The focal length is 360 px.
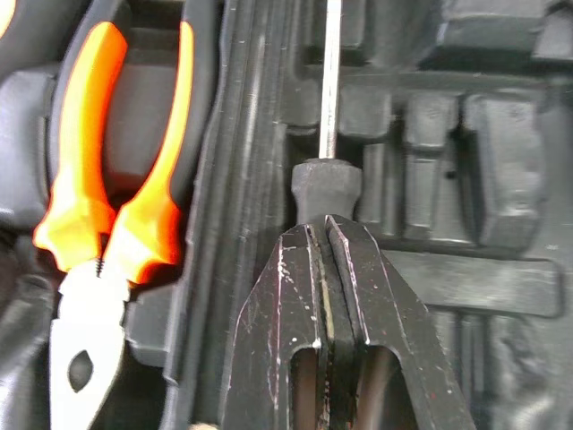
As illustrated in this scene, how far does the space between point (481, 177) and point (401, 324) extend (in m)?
0.07

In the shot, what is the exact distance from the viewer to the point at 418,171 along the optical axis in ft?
0.37

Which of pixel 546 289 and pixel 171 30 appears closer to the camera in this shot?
pixel 546 289

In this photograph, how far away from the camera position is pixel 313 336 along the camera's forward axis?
5.8 centimetres

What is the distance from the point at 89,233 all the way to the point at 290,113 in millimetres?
72

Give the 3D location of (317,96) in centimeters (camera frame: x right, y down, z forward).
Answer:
(1.0, -4.0, 11.5)

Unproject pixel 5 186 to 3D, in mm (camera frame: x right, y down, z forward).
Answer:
(-89, -9, 109)

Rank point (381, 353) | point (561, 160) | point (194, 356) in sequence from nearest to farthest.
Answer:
point (381, 353)
point (194, 356)
point (561, 160)

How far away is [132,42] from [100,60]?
0.02 meters

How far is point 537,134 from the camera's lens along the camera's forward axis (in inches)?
4.26

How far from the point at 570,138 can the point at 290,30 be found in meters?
0.10

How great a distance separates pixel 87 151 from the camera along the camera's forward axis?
0.11m

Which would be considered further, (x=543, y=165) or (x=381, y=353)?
(x=543, y=165)

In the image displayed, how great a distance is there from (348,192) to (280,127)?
0.104 feet

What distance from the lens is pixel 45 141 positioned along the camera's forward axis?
11.1cm

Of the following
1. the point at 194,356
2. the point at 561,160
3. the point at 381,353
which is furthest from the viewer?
the point at 561,160

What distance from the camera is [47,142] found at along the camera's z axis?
4.35 inches

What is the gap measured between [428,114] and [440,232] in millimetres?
39

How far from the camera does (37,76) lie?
114mm

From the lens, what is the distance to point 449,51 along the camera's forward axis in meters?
0.12

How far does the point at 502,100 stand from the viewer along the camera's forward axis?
111mm

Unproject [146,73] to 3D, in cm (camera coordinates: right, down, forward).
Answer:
(-4.9, -5.0, 12.1)

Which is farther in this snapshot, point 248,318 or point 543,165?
point 543,165
